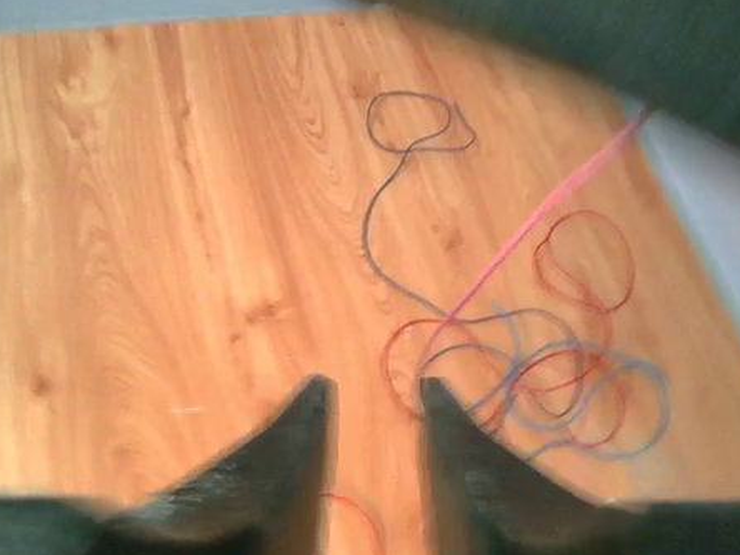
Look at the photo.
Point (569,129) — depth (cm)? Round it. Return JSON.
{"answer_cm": 68}

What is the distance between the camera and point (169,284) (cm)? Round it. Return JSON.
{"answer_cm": 52}

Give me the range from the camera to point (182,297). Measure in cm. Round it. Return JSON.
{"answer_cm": 52}

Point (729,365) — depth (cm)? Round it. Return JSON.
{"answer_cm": 58}

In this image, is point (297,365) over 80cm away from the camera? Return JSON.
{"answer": false}

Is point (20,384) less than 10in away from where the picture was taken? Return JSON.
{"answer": false}

